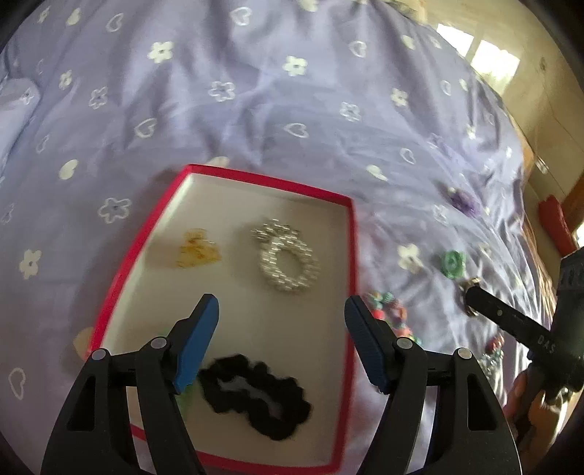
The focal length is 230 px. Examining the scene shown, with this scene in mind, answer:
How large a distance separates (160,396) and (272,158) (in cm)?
30.3

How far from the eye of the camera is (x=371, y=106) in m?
0.38

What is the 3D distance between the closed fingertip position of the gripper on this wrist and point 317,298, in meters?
0.09

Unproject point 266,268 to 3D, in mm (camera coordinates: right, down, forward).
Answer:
(-14, 26, 212)

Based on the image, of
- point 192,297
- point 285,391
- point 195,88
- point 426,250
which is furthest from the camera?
point 195,88

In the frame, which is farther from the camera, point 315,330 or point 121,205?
point 121,205

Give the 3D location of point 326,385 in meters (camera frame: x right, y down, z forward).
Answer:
(0.038, 0.123, 0.162)

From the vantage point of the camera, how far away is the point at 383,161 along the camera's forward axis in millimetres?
355

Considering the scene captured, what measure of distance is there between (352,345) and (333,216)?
0.15 m

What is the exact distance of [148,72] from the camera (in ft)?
0.81

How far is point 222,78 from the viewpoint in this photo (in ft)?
0.99

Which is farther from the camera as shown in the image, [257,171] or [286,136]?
[286,136]

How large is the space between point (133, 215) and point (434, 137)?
617mm

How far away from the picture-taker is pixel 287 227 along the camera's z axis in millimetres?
248

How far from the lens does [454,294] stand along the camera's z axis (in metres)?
0.24

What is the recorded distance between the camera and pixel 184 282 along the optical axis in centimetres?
19.5

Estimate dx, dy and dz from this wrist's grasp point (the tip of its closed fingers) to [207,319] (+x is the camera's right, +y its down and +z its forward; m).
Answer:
(-0.035, 0.003, -0.032)

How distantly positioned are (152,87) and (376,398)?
506 mm

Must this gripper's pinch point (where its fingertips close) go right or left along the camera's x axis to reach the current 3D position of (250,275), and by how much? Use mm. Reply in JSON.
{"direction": "left", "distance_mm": 30}

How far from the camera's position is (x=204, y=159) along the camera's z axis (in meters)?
0.28

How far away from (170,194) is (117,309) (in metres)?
0.14

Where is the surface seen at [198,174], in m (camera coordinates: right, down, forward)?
(-0.106, -0.084, 0.265)

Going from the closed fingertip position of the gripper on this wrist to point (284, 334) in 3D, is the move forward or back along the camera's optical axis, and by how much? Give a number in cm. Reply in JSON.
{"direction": "forward", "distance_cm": 5.5}

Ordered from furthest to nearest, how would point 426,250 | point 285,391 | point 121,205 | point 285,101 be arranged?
point 285,101
point 426,250
point 121,205
point 285,391

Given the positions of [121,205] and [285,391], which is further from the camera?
[121,205]

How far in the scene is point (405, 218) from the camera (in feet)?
0.96

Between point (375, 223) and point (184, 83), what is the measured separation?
1.204ft
